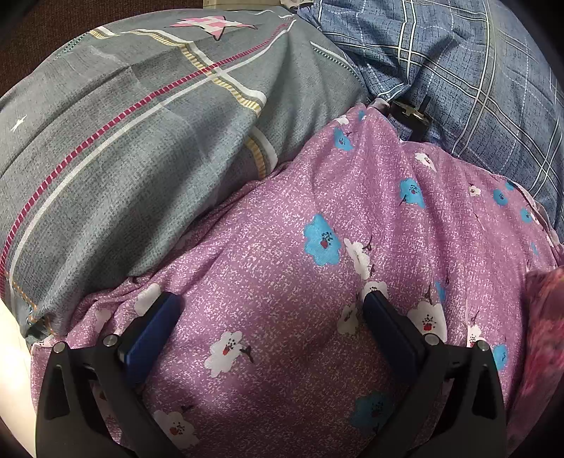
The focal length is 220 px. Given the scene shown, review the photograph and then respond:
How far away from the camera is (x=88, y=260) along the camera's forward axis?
81mm

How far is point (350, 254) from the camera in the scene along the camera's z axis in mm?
99

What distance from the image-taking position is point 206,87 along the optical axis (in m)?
0.123

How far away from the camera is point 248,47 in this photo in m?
0.148

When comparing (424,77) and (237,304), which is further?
(424,77)

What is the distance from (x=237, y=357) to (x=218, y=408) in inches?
0.96

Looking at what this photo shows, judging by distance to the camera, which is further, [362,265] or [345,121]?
[345,121]

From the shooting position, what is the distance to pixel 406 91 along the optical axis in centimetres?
20.3

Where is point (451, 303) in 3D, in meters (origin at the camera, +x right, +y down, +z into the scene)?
(0.087, 0.035, 0.074)

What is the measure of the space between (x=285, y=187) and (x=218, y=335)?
0.085 metres

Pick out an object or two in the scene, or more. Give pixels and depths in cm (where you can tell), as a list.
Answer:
- blue checked quilt (458, 78)
- grey striped pillow (141, 134): 9.9 cm

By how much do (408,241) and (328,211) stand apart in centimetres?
4.6

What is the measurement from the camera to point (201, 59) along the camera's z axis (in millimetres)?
125

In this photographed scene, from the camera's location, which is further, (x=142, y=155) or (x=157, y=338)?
(x=142, y=155)

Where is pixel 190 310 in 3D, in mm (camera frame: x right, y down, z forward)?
(-33, 33, 82)

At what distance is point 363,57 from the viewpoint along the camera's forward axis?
0.211 m

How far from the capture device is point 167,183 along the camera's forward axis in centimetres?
10.4

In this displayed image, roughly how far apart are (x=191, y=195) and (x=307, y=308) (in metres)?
0.081
